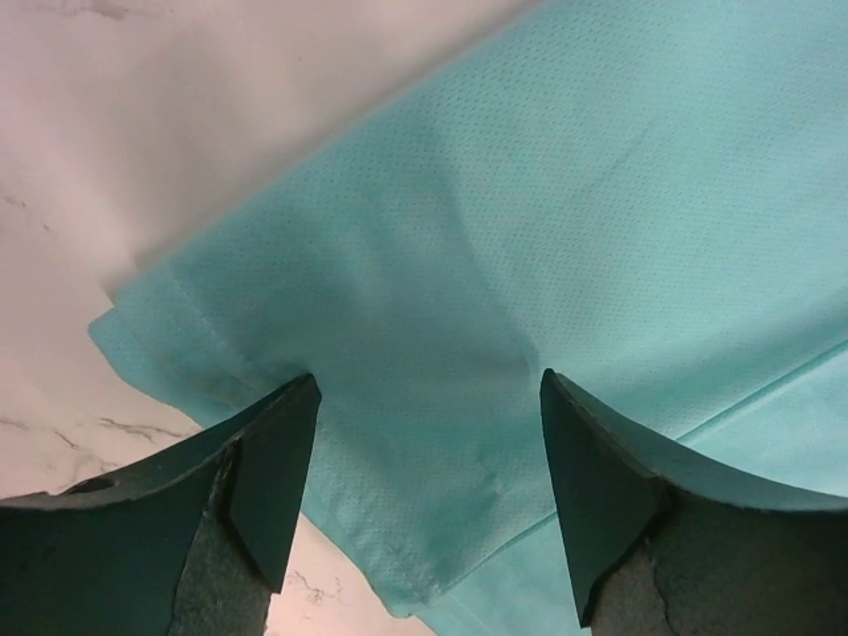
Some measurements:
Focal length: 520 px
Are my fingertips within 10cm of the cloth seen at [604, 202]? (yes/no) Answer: yes
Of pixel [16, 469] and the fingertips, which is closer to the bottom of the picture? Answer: pixel [16, 469]
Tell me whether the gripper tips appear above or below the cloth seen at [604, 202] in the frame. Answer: below
